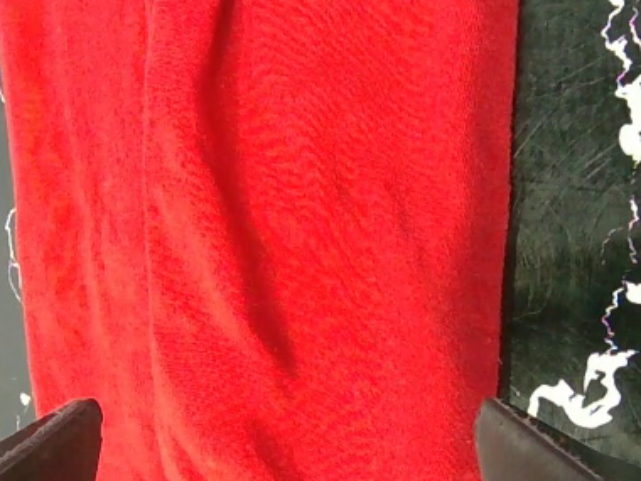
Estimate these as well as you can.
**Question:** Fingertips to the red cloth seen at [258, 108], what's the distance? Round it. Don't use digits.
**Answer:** ten centimetres

